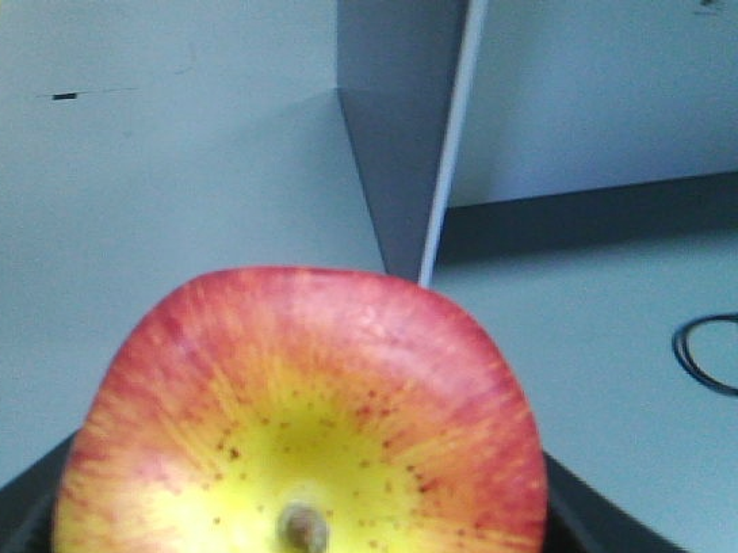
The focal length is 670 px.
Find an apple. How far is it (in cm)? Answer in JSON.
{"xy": [306, 468], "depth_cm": 8.8}
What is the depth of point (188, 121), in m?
1.732
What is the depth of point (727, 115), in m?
1.410
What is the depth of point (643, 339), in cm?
129.8
